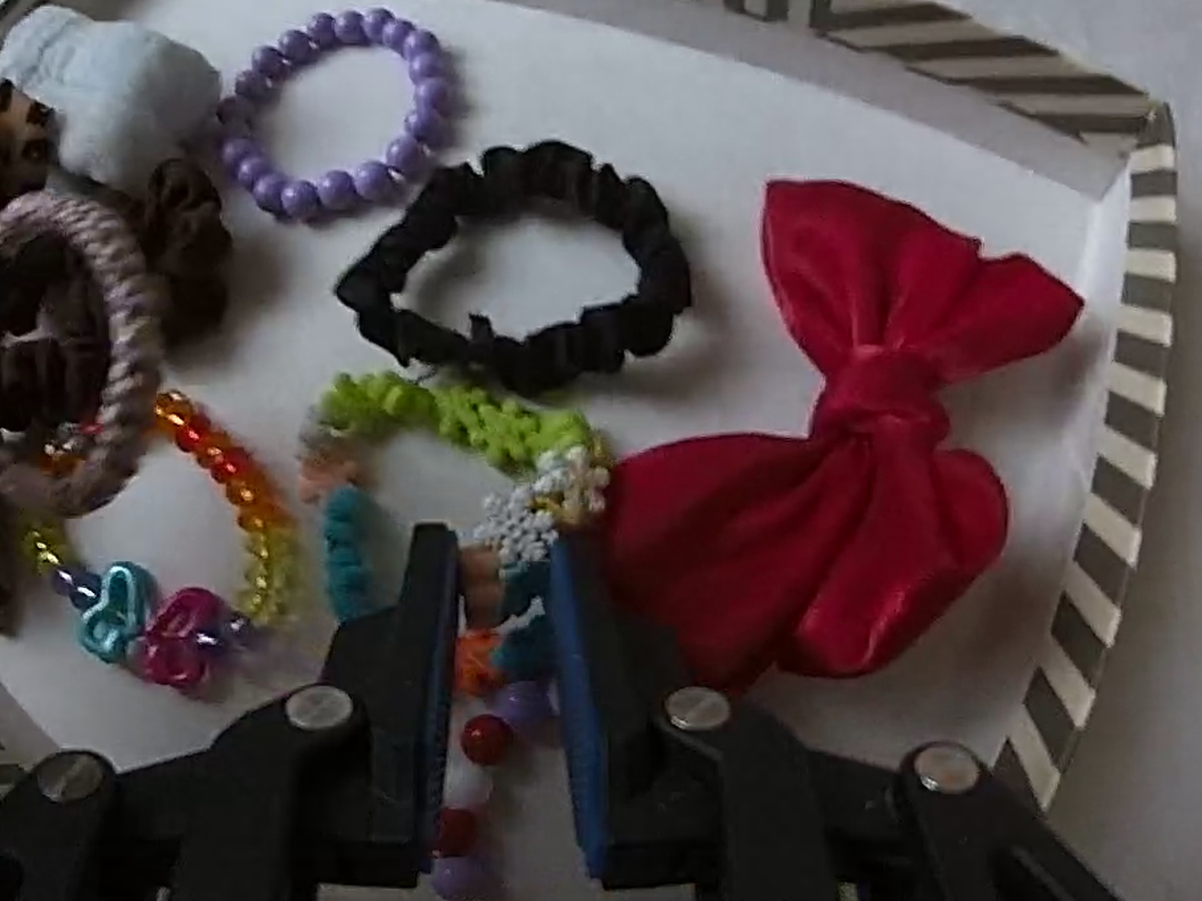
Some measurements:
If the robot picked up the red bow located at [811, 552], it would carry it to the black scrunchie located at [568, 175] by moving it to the left in the frame.
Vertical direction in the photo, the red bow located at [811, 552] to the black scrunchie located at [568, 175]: up.
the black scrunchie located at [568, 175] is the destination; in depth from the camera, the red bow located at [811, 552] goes farther
